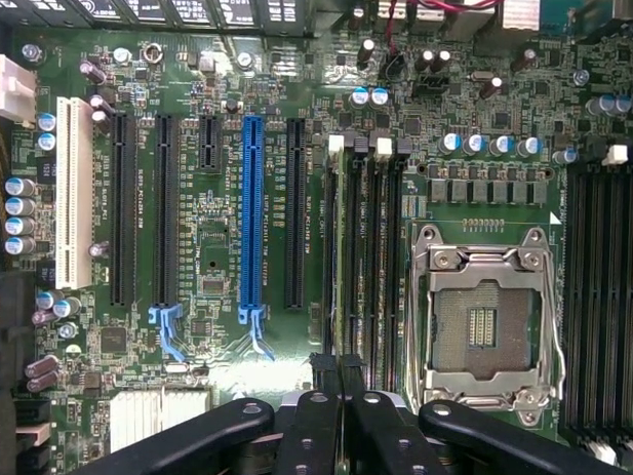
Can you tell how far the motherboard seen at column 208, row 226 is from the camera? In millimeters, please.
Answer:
199 millimeters.
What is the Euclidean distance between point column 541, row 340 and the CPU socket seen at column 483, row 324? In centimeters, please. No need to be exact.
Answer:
3 centimeters.
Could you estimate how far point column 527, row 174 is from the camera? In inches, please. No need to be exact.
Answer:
8 inches.
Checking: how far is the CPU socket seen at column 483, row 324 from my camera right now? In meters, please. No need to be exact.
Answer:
0.20 meters.
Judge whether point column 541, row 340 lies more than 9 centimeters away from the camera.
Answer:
Yep.
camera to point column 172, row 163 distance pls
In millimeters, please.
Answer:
196 millimeters.
